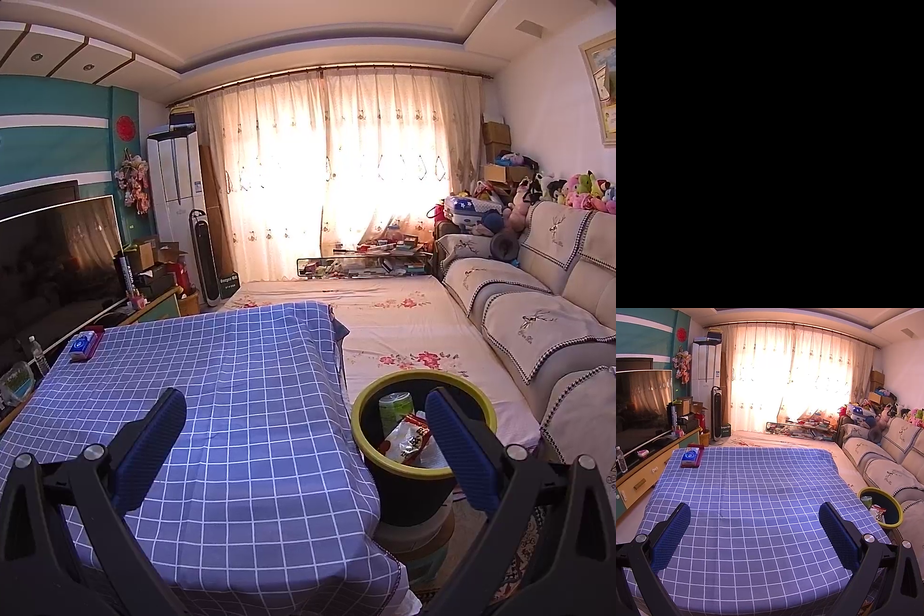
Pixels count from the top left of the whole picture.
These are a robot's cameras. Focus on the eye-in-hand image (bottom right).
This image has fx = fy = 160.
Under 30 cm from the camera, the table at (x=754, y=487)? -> No
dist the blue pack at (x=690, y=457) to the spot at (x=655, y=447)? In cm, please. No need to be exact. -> 129 cm
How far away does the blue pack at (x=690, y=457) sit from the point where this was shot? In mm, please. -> 507 mm
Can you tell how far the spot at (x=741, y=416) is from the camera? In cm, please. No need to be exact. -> 293 cm
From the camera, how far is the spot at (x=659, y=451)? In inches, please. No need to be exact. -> 52 in
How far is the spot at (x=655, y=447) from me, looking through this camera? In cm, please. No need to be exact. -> 137 cm
